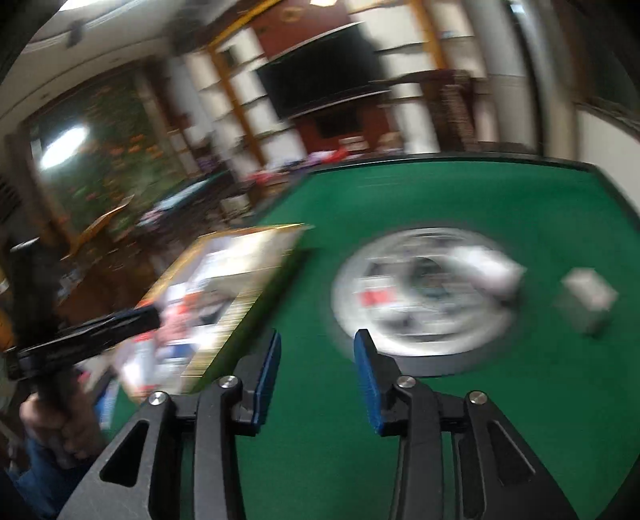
So how far away from us is point (181,94) in this picture, in mm? Number only.
2318

Guess how far point (329,448) is from the lens. In mm, please. Number only.
152

Estimate the real-world distance between point (231,141) and point (339,167). In mm, please. Number only.
2639

Can you tell me which is farther away, point (196,129) or point (500,247)?
point (196,129)

is point (339,167) more distant from the lens than point (261,280)
(yes/no)
Yes

Range to point (231,141), in mm? Number only.
2620

how far between point (329,448) and point (196,129)
In mm, please. Number only.
3692

